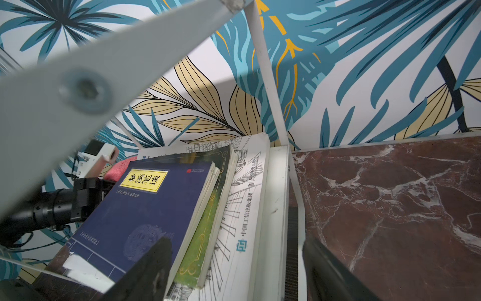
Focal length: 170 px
| the pink fuzzy cloth at pixel (114, 173) lateral offset from jaws | left 24.2 cm |
| gripper advance needed to reach the pink fuzzy cloth at pixel (114, 173) | 21.0 cm |
